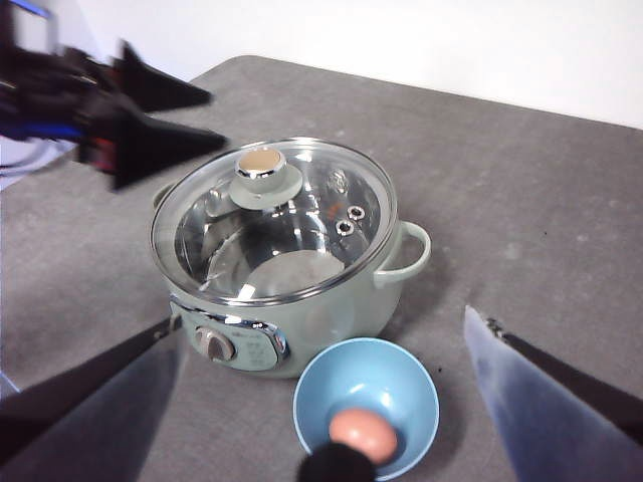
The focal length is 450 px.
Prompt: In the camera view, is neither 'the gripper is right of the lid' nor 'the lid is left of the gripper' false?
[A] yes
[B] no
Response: A

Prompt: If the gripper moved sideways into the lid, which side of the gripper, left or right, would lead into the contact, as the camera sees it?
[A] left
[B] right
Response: A

